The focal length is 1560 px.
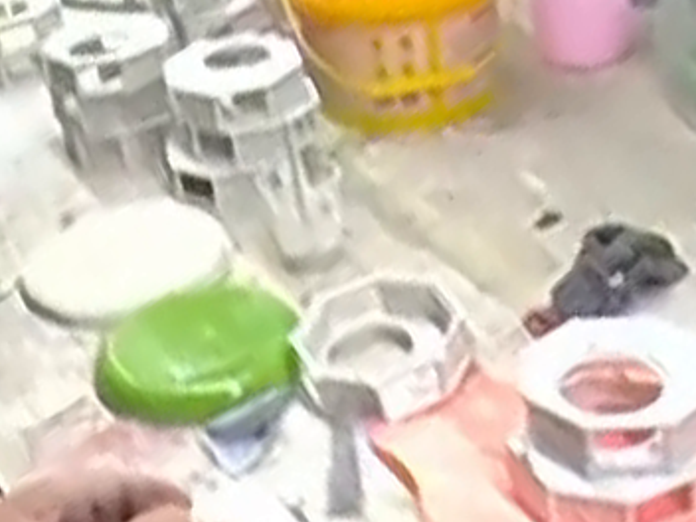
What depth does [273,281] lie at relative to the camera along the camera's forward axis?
120.8 centimetres

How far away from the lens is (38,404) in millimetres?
1085

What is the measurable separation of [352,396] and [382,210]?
301 mm

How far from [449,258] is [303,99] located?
0.18 metres

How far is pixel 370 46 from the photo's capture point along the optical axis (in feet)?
4.43

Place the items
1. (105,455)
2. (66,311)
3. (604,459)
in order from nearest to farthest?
(604,459) → (105,455) → (66,311)

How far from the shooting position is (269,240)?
1.21 m

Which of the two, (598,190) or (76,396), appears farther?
(598,190)

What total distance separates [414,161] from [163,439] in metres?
0.41

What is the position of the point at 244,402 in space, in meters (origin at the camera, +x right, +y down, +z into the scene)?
(-0.068, 0.093, 1.030)

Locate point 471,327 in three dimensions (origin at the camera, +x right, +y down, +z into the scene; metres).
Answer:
(0.083, 0.045, 1.062)

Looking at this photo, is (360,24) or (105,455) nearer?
(105,455)

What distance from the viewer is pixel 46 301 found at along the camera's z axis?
1205mm

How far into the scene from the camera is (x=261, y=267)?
3.977 ft

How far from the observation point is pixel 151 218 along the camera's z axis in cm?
128.2

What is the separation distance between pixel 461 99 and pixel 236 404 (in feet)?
1.52

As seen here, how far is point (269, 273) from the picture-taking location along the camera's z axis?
1208 mm

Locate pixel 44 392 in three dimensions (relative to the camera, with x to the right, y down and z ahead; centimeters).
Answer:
(-21.3, 9.2, 109.6)

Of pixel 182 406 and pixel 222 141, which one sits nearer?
pixel 182 406

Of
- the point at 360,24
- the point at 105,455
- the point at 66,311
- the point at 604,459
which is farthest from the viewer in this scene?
the point at 360,24

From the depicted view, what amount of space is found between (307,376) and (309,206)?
0.590ft

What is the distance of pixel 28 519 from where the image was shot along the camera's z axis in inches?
35.09

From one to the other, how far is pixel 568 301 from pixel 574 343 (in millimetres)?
90
